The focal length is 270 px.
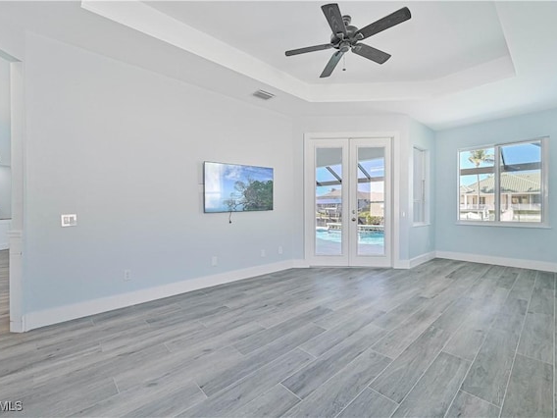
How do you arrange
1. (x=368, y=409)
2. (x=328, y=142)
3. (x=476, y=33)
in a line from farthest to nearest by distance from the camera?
1. (x=328, y=142)
2. (x=476, y=33)
3. (x=368, y=409)

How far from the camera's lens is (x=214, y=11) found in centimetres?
278

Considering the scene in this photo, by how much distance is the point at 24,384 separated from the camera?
1.81 metres

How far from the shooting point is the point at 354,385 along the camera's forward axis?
189 centimetres

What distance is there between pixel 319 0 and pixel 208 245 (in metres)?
3.32

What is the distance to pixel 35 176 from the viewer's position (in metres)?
2.68

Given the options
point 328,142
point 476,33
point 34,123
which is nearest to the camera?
point 34,123

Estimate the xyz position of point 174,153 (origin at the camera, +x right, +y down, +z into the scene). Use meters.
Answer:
(-1.47, -0.78, 3.70)

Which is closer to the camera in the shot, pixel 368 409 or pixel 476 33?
pixel 368 409

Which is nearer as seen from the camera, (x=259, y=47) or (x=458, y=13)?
(x=458, y=13)

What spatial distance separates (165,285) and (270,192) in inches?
91.4

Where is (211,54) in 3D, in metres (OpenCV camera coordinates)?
(-0.82, -1.87, 3.22)

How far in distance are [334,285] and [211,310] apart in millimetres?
1942

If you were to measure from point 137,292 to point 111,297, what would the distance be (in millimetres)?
298

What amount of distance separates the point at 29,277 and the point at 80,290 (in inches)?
19.1

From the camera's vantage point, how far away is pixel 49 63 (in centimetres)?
274

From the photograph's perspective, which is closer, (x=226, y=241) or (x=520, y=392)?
(x=520, y=392)

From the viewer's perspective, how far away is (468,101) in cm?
461

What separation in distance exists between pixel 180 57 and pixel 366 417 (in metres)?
3.77

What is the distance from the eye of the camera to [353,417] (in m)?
1.60

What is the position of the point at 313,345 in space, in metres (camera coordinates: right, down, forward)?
(0.30, 1.22, 2.40)

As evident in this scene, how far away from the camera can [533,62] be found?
336 centimetres

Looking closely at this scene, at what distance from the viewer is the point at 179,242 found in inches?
148
